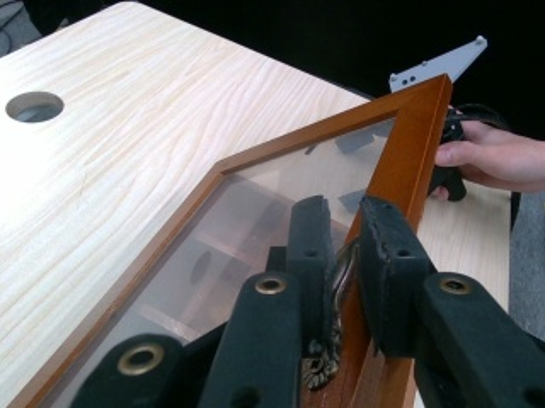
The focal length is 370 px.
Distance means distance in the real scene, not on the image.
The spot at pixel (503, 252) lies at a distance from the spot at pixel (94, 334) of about 39.1 centimeters.
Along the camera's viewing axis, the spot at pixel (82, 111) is 41.1 centimeters out.
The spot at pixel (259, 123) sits 44.6 centimeters from the camera.
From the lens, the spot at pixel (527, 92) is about 63.0 centimeters away.
